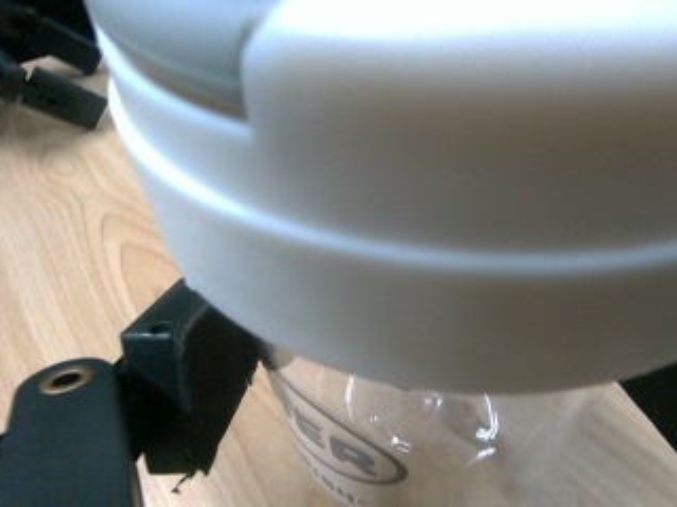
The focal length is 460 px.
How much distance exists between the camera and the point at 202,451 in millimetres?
77

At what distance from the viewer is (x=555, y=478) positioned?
127mm

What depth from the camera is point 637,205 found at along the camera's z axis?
3.7cm

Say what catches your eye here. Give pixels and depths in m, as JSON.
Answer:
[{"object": "lid", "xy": [464, 212], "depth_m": 0.038}]

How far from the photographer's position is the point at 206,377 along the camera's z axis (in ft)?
0.254

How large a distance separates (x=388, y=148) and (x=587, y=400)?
0.147 m

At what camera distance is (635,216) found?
1.46 inches

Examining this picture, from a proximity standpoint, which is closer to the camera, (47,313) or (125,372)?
(125,372)

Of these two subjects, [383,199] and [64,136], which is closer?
[383,199]

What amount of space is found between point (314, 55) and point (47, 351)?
199 mm

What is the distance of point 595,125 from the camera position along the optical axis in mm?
33

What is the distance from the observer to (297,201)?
0.138 ft

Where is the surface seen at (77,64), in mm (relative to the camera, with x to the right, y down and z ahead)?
(-194, -142, 363)

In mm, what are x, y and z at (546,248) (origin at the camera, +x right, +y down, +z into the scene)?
(18, 0, 39)

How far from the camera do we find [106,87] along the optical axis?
1.179 ft

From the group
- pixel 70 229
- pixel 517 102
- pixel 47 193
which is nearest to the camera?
pixel 517 102

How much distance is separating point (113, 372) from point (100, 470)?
0.018m

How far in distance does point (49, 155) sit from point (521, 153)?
1.074 feet
